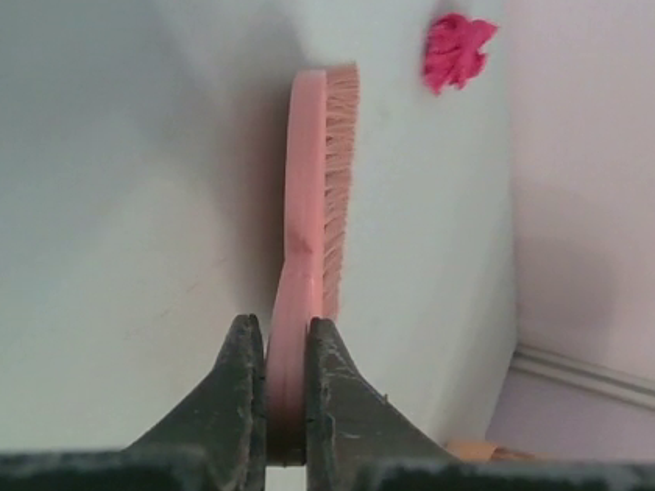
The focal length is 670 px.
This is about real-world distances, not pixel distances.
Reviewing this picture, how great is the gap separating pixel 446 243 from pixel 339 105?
0.839ft

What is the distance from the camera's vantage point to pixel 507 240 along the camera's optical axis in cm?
64.5

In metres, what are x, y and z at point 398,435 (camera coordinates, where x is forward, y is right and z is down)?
(0.083, 0.009, 0.024)

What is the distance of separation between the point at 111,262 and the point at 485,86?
13.71 inches

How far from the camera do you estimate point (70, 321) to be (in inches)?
6.57

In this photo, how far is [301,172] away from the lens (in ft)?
0.607

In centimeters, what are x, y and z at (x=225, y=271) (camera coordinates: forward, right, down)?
(22.5, -3.5, 0.9)

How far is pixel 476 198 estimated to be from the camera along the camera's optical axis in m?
0.506

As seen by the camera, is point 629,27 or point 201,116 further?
point 629,27

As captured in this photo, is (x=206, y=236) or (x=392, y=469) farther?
(x=206, y=236)

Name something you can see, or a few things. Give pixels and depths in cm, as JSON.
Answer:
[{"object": "brush", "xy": [325, 175], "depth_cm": 18.9}]

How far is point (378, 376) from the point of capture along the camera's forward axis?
0.392 m

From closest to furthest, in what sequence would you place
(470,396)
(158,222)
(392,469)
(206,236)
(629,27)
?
(392,469) → (158,222) → (206,236) → (629,27) → (470,396)

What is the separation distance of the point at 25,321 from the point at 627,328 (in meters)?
0.704

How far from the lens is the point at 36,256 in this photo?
15.3 centimetres

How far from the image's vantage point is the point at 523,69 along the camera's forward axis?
0.495 meters

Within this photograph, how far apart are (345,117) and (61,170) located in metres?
0.099

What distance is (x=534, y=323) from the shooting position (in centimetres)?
80.9
